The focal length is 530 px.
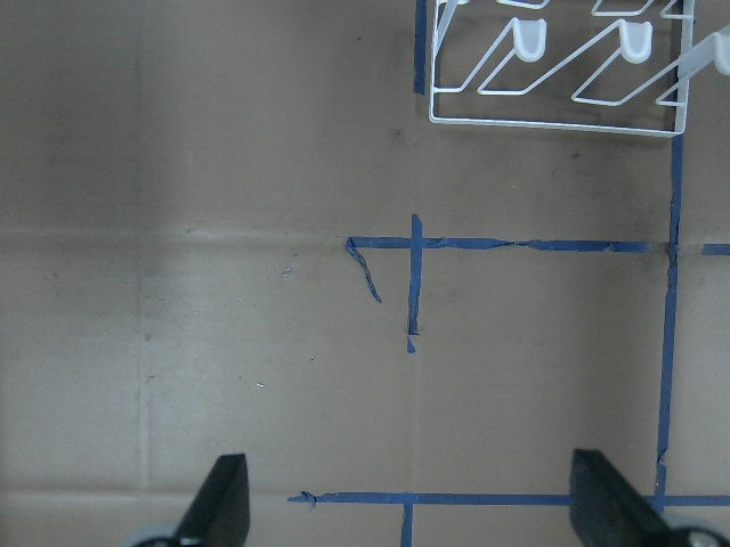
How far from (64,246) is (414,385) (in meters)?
0.35

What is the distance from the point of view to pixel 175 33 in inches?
18.68

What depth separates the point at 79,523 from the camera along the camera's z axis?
1.634 feet

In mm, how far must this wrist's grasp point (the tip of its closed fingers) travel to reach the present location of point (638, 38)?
295

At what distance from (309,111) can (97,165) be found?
19.8cm

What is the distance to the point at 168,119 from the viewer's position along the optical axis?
0.48 metres

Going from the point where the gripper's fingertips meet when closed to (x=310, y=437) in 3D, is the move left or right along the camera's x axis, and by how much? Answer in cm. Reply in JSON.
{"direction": "left", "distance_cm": 6.5}

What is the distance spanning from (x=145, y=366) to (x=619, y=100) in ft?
1.63

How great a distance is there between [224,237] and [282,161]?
0.288 ft

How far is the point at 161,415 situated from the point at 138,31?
1.149ft

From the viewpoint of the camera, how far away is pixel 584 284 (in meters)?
0.49

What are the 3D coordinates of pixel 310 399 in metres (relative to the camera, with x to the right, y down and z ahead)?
(-0.053, 0.117, 0.494)

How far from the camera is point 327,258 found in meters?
0.49

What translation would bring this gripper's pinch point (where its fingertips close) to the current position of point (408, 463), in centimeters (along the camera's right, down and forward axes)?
(2.7, 12.1, 33.8)

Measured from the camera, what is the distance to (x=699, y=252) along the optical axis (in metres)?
0.49

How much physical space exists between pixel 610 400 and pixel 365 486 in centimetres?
24.4

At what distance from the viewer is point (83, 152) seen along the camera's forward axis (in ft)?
1.57

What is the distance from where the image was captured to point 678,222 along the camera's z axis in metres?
0.49

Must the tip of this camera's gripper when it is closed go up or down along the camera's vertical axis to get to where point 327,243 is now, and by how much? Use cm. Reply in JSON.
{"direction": "up", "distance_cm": 8.5}

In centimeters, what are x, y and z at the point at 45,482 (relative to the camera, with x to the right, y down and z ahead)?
(-30.3, 19.7, 49.5)

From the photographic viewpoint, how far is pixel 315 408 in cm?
49.5

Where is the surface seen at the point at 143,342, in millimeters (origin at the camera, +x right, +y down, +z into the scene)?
(-207, 64, 489)
